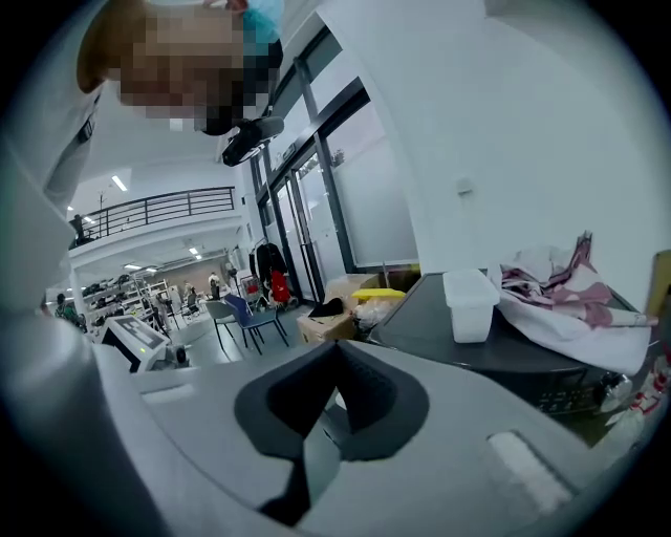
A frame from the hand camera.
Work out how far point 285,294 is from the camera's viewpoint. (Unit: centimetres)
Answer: 279.6 centimetres
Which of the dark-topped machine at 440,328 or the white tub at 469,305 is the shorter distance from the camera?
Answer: the white tub
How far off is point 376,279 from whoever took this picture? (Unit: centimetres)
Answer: 144.7 centimetres
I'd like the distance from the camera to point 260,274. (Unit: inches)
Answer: 109.1 inches
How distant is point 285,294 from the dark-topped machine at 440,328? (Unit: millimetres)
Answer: 2774 millimetres
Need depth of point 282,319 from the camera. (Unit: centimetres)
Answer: 263.4 centimetres
